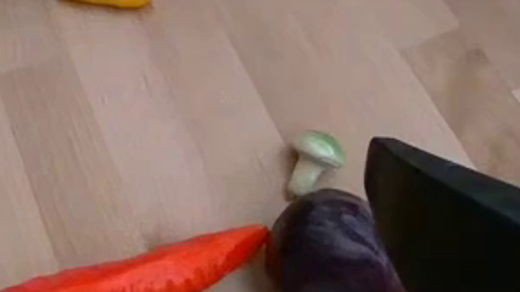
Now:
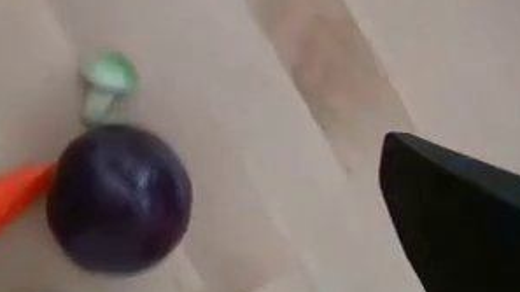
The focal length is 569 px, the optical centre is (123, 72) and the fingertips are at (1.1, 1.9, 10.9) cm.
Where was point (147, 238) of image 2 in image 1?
out of view
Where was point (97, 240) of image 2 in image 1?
out of view
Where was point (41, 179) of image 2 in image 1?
[254, 238]
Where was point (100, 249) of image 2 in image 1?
out of view
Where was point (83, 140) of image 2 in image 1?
[300, 202]
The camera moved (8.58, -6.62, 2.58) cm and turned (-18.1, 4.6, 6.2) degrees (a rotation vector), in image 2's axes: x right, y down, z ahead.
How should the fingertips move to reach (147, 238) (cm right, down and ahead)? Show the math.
In image 1: out of view, so can't triangulate
Depth ≈ 24.3 cm
Right of the camera = (x − centre x) × depth ÷ focal length = (147 − 123) × 24.3 ÷ 569 = 1.0 cm
Down from the camera = (y − centre y) × depth ÷ focal length = (238 − 72) × 24.3 ÷ 569 = 7.1 cm
Offset = (right, down, depth) − fingertips = (1.0, 7.1, 24.3) − (1.1, 1.9, 10.9) = (-0.1, 5.2, 13.4) cm
Between the fingers? no
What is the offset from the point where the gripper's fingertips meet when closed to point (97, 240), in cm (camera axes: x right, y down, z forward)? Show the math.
In image 1: out of view, so can't triangulate
Depth ≈ 24.8 cm
Right of the camera = (x − centre x) × depth ÷ focal length = (97 − 123) × 24.8 ÷ 569 = -1.1 cm
Down from the camera = (y − centre y) × depth ÷ focal length = (240 − 72) × 24.8 ÷ 569 = 7.3 cm
Offset = (right, down, depth) − fingertips = (-1.1, 7.3, 24.8) − (1.1, 1.9, 10.9) = (-2.2, 5.4, 13.9) cm
Between the fingers? no
